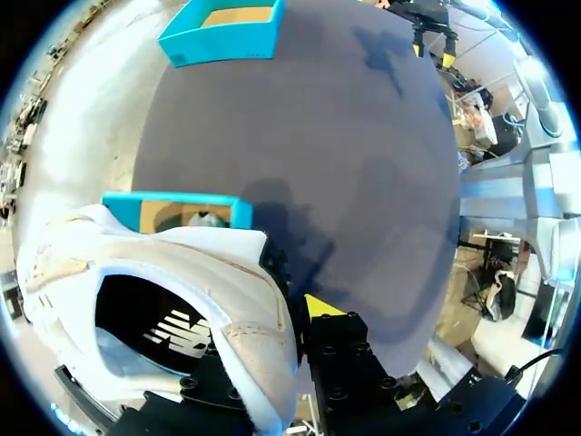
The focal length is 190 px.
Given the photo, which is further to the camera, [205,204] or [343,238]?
[343,238]

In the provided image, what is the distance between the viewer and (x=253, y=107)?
387 mm

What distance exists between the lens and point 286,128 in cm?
39.5

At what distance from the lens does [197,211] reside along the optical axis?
1.257 feet

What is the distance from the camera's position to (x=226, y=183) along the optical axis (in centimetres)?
39.2

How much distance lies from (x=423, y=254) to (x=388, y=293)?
14.9cm

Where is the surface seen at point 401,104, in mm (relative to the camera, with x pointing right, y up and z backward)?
(329, 344, -412)

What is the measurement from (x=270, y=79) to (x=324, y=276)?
0.501 meters

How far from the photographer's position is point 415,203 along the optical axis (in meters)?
0.428

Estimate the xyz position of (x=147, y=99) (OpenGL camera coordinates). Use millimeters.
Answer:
(-413, 359, -356)

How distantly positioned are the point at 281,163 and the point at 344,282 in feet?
1.003

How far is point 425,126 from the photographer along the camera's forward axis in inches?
16.55

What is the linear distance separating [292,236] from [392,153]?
0.328 meters

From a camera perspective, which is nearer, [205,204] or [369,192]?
[205,204]

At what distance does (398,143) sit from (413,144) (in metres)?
0.056

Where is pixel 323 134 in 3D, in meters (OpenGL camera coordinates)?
(0.079, 0.200, -0.402)

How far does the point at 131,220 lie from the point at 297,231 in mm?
392

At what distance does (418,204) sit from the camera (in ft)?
1.407

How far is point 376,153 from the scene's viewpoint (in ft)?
1.355

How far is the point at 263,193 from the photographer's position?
1.313 ft
